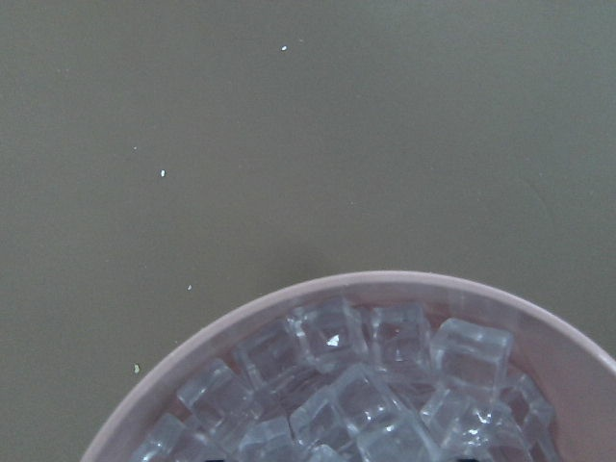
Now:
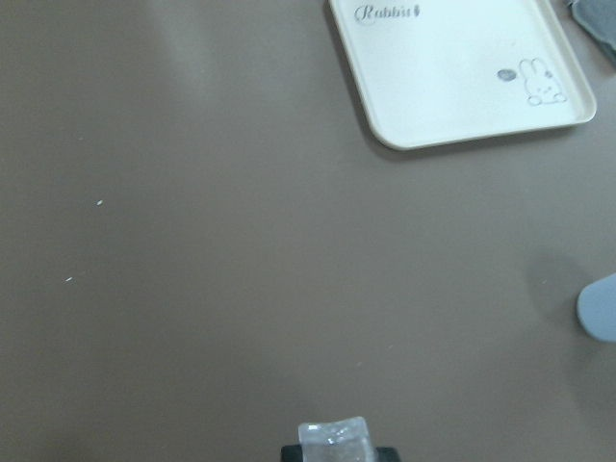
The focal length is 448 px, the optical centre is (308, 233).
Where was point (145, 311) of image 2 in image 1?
[388, 99]
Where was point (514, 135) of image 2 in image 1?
out of view
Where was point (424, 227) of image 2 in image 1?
out of view
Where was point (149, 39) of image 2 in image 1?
out of view
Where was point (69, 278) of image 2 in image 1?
[285, 50]
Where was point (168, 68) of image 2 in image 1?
out of view
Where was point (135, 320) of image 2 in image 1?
[375, 110]
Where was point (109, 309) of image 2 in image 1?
[339, 94]
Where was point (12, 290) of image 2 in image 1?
[215, 62]
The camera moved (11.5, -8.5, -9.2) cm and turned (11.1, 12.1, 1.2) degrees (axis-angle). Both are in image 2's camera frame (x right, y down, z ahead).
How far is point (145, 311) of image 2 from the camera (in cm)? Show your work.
Same point in image 1: (388, 99)
Lens distortion: small
Without the rotation = (388, 99) rotated by (-11.1, -12.1, -1.2) degrees = (289, 190)
Parallax in x = 289 - 145 = 144 px
Pixels from centre = 289 - 308 = -19 px
Depth = (focal length * move right - pixels from centre * move ahead) / parallax = (448 * 11.5 - (-19) * (-9.2)) / 144 = (5152 - 174.8) / 144 = 4977.2 / 144 = 34.6 cm
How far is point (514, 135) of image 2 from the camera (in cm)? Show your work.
Same point in image 1: out of view, so can't triangulate
Estimated depth: about 50.9 cm
